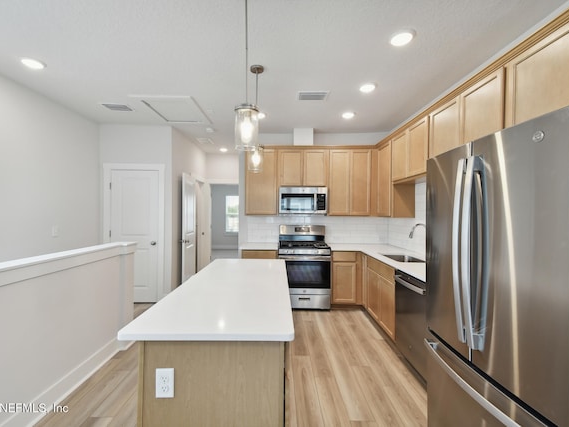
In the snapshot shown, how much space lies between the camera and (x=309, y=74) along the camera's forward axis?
259 cm

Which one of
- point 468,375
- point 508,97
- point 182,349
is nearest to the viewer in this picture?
point 182,349

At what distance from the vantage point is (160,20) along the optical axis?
187 cm

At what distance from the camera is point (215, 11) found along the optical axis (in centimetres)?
179

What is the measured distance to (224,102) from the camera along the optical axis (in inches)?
128

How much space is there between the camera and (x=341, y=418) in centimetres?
188

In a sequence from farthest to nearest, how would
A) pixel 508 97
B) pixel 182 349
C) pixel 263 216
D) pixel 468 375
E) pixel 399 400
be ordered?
pixel 263 216
pixel 399 400
pixel 508 97
pixel 468 375
pixel 182 349

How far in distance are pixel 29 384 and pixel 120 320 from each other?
1.00 m

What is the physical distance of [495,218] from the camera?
1122mm

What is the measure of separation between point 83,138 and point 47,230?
139cm

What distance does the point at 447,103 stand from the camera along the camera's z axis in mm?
2370

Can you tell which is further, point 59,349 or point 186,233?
point 186,233

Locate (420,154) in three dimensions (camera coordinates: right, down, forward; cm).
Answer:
(138, -60, 283)

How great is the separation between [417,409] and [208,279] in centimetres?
177

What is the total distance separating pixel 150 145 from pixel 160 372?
3853 mm

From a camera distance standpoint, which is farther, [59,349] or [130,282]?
[130,282]

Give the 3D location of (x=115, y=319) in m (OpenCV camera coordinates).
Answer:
(-1.68, 1.05, 2.69)

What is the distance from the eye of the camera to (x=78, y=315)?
2204mm

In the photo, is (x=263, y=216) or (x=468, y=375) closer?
(x=468, y=375)

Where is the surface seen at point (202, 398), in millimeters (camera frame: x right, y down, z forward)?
(-328, 736, 1085)

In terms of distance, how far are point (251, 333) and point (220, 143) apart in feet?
15.3

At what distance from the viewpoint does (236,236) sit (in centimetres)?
958

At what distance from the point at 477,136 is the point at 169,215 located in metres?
3.93
